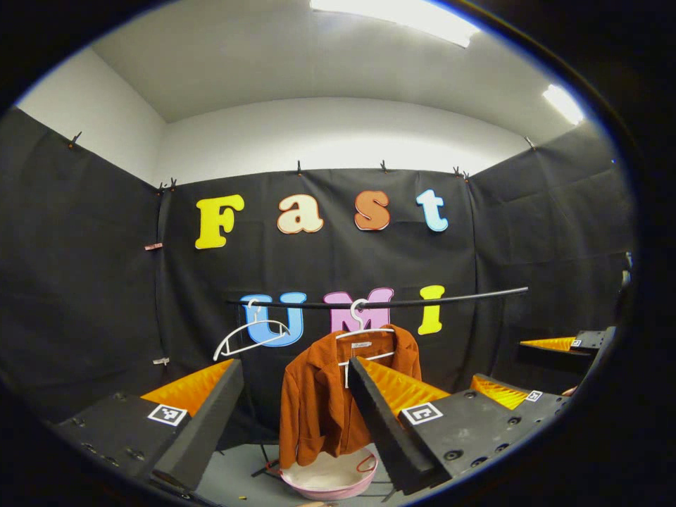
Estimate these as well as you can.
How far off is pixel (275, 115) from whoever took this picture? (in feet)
5.6

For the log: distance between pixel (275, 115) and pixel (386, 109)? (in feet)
3.6

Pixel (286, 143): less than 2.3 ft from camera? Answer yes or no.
no

